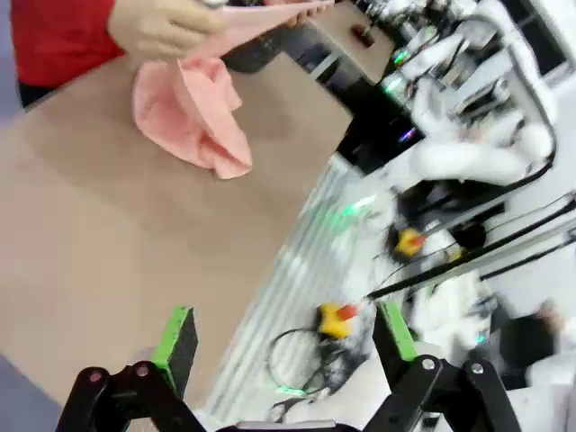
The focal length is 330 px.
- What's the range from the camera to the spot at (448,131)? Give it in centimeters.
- 219.9 centimetres
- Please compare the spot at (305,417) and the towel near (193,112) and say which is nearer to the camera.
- The spot at (305,417)
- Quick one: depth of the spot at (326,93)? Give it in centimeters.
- 112.3 centimetres
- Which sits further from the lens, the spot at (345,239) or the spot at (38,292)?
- The spot at (345,239)
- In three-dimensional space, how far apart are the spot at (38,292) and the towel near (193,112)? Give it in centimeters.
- 43.2 centimetres
